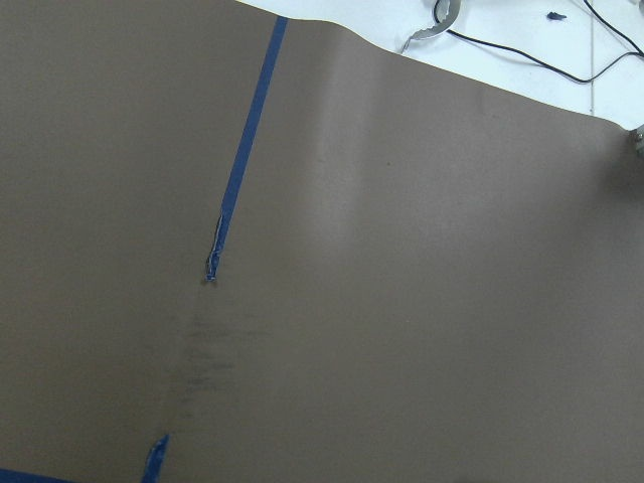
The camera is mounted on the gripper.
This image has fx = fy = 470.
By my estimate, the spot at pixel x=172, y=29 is 16 in from the camera.
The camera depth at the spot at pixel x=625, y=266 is 17 in.
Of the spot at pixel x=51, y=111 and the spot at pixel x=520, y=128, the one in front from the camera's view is the spot at pixel x=51, y=111.
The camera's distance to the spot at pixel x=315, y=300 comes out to 14 in.
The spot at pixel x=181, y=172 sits 14 in from the camera.
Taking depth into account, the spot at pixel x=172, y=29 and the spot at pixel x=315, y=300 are 10 in apart.
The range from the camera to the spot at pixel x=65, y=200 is 13 in.
